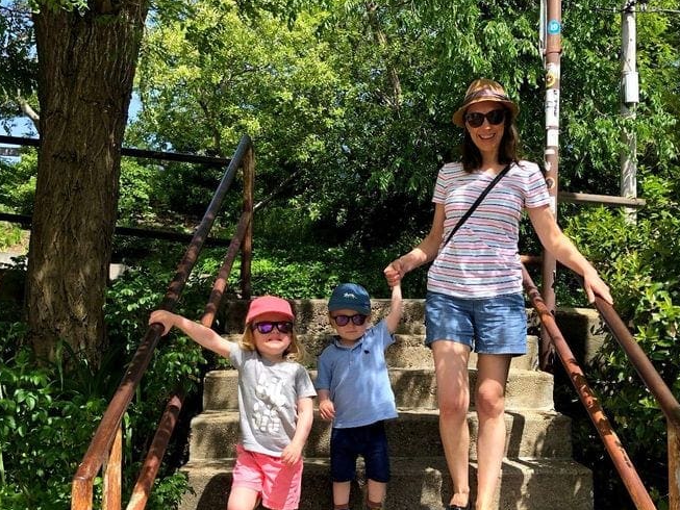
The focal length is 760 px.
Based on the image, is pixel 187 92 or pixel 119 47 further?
pixel 187 92

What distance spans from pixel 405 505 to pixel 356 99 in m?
8.34

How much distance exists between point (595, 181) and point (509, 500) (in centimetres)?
780

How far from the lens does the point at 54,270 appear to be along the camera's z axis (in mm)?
4183

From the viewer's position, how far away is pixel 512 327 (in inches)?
118

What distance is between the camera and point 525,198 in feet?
9.97

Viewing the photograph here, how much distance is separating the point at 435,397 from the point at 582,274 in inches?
55.3

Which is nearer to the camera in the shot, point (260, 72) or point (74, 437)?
point (74, 437)

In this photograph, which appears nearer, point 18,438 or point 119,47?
point 18,438

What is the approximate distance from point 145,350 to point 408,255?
3.59 ft

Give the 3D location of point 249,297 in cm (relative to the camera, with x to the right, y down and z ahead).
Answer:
(-59, 28, 503)

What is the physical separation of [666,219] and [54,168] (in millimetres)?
3167

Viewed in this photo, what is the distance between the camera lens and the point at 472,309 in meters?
3.04

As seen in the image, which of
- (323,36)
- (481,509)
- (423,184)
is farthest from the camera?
(323,36)

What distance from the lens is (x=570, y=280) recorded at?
26.1 feet

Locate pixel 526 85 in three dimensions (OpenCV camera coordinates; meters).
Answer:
(2.14, -1.94, 8.79)

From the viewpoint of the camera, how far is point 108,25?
407 centimetres

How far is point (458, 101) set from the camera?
8.66 metres

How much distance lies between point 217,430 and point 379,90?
26.5 feet

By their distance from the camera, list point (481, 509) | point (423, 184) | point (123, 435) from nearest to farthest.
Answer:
point (481, 509) < point (123, 435) < point (423, 184)

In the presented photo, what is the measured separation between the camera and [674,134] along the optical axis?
3.54m

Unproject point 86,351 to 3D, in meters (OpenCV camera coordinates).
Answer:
(-1.38, 0.53, 4.20)

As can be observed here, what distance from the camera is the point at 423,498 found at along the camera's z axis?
11.0ft
